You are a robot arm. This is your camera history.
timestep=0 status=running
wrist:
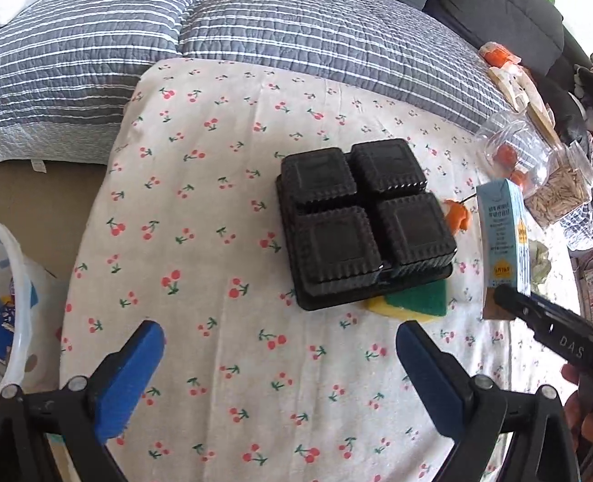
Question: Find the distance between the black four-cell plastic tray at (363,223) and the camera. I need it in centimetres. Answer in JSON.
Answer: {"value_cm": 16.9}

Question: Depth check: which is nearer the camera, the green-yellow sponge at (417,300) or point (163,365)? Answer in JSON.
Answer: {"value": "point (163,365)"}

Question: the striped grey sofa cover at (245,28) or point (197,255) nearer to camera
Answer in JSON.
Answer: {"value": "point (197,255)"}

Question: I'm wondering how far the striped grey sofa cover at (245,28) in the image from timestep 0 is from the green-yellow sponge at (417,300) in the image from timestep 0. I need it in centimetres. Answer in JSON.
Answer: {"value_cm": 35.9}

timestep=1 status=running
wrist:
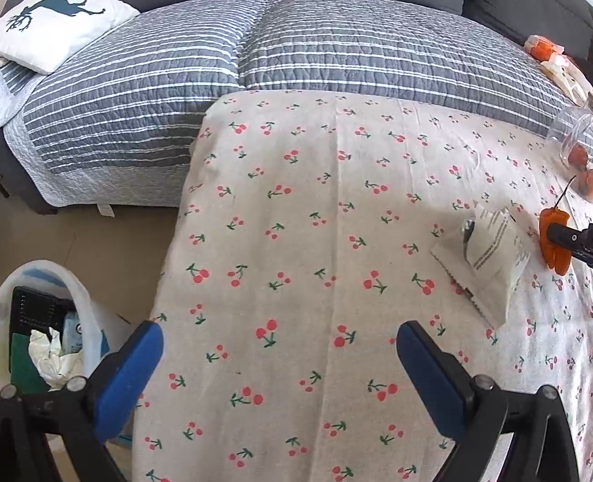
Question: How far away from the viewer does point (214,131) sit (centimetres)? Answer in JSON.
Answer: {"value_cm": 25.7}

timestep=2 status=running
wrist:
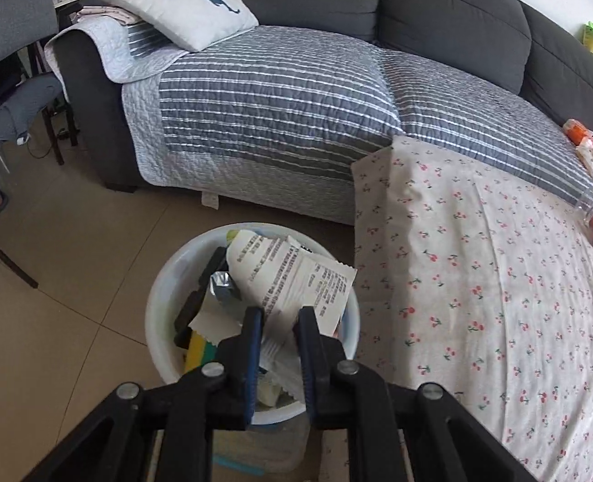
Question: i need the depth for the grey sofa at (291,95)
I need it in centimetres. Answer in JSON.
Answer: {"value_cm": 41.7}

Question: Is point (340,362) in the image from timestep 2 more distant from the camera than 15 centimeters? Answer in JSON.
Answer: {"value": false}

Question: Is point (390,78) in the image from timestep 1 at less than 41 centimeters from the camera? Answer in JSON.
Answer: {"value": true}

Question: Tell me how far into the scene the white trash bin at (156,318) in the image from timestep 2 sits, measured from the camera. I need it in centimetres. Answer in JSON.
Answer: {"value_cm": 21.4}

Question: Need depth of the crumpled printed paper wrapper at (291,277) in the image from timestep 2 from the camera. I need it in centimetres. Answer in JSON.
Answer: {"value_cm": 13.4}

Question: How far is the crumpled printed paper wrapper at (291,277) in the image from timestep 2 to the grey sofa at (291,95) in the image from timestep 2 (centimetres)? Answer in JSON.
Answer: {"value_cm": 38.2}

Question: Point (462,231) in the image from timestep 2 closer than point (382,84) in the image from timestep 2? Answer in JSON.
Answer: {"value": true}

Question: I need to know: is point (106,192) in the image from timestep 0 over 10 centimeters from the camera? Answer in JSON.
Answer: {"value": true}

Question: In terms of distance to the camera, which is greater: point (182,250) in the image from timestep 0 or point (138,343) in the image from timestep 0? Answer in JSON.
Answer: {"value": "point (182,250) in the image from timestep 0"}

